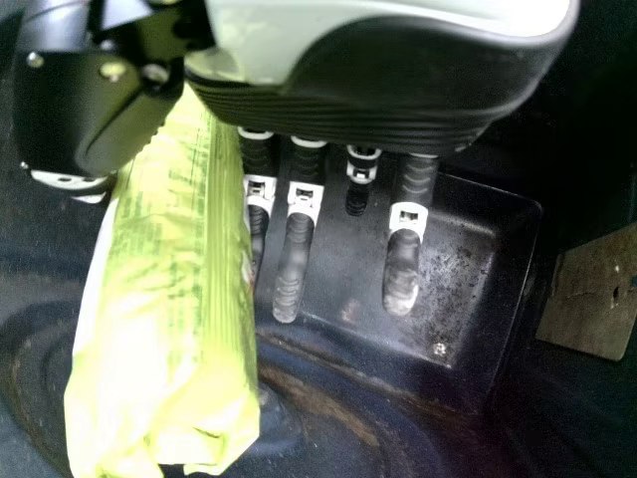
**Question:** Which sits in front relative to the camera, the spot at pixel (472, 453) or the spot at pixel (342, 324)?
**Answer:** the spot at pixel (472, 453)

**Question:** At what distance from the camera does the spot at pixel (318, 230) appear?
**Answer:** 0.343 meters

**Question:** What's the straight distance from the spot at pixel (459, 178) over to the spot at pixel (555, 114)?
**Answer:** 0.126 meters

